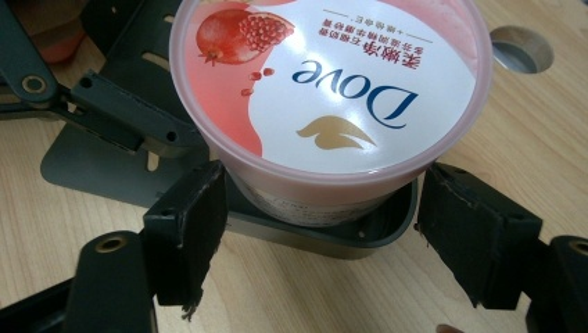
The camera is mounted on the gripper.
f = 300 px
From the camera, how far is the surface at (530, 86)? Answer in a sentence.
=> The camera is 0.218 m from the surface at (530, 86).
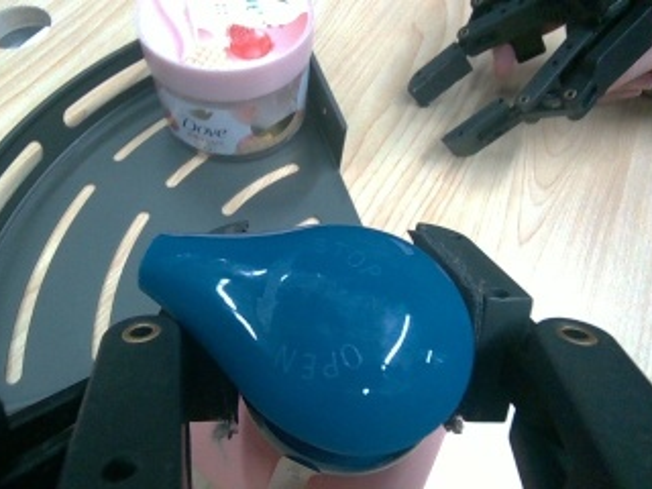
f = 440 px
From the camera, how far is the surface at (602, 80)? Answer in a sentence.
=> The camera is 0.235 m from the surface at (602, 80).
